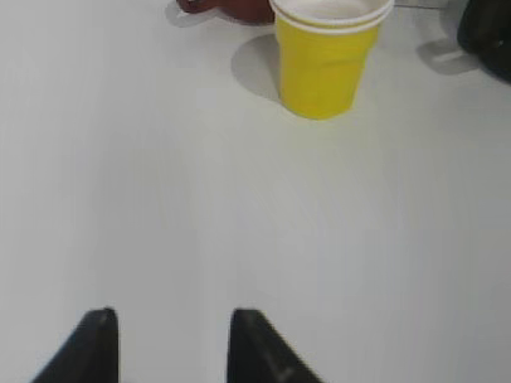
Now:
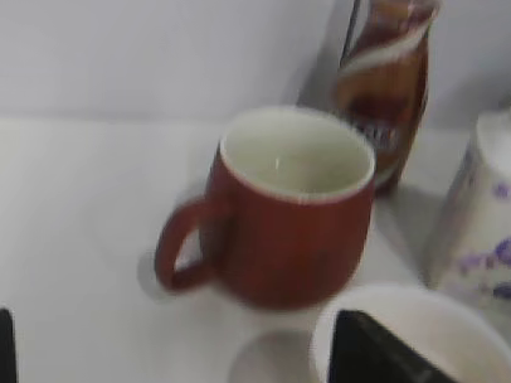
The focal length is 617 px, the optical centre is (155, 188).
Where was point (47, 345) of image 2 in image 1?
[109, 55]
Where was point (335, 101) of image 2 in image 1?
out of view
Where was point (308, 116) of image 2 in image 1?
out of view
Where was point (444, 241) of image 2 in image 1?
out of view
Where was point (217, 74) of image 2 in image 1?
out of view
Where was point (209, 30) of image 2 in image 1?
out of view
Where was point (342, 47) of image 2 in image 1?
out of view
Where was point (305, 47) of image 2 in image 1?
out of view
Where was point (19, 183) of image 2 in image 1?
out of view
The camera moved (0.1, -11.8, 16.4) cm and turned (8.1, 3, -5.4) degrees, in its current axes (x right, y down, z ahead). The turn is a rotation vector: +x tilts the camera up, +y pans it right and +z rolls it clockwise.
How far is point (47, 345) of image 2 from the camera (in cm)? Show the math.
Same point in image 1: (109, 55)
Lens distortion: small
Corrected for the turn = (109, 55) rotated by (-8.1, -3, 5.4) degrees = (86, 138)
Shift in y = 138 - 345 = -207 px
Pixels from centre = 138 - 188 = -50 px
Depth = (focal length · move down - pixels from centre · move ahead) / shift = (617 · (-11.8) - (-50) · 16.4) / (-207) = (-7280.6 - (-820)) / (-207) = -6460.6 / (-207) = 31.2 cm
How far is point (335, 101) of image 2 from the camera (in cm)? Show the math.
Same point in image 1: out of view, so can't triangulate
Depth ≈ 38.7 cm
